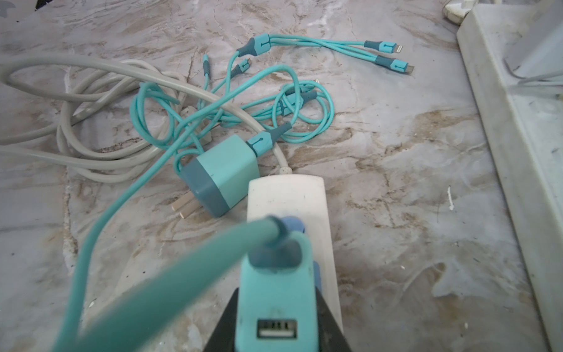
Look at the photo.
Between the surface at [34, 325] and the surface at [508, 80], what's closest to the camera?
[A] the surface at [508, 80]
[B] the surface at [34, 325]
=> B
camera to the surface at [48, 19] distance pls
[A] 143 mm
[B] 323 mm
[C] 215 mm
[D] 96 mm
=> B
Please give distance of the surface at [48, 19] from the surface at [34, 325].
[A] 1892 mm
[B] 428 mm
[C] 1152 mm
[D] 702 mm
=> B
If you measured from the camera, would the surface at [392, 190] or the surface at [278, 67] be closer?
[A] the surface at [278, 67]
[B] the surface at [392, 190]
=> B
Let me know the depth of the surface at [415, 310].
[A] 181 mm
[B] 126 mm
[C] 259 mm
[D] 88 mm
=> B
